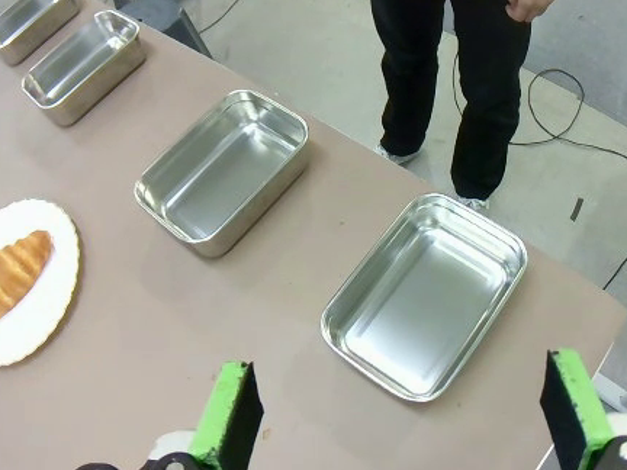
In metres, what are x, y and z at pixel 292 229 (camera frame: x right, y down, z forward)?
(-0.023, -0.005, 0.567)

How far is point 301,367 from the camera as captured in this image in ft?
1.625

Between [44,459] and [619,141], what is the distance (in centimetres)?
183.6

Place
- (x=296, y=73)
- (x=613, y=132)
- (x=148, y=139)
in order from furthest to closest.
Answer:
(x=296, y=73), (x=613, y=132), (x=148, y=139)

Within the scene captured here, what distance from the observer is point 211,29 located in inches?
85.46

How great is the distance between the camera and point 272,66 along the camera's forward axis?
6.576ft

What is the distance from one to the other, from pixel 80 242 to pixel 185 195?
0.146 metres

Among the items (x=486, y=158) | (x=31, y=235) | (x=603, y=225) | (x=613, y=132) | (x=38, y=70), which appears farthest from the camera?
(x=613, y=132)

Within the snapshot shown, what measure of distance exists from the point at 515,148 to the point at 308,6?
1131 mm

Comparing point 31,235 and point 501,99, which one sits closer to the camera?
point 31,235

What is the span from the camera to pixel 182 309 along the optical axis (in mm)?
542

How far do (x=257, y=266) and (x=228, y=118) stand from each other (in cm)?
18.9

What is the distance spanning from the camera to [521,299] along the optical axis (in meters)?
0.491

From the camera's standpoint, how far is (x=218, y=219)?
1.921 feet

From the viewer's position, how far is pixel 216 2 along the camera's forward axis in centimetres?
225.5

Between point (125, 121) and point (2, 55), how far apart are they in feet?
1.144

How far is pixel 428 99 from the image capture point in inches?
54.86

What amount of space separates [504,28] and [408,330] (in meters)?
0.704

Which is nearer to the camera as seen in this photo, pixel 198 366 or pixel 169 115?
pixel 198 366

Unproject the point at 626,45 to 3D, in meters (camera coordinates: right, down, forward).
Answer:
(1.280, -0.793, 1.792)

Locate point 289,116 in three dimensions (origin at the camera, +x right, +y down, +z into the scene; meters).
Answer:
(-0.028, -0.132, 0.575)

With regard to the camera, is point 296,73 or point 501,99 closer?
point 501,99

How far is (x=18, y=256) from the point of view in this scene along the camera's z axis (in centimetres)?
57.7
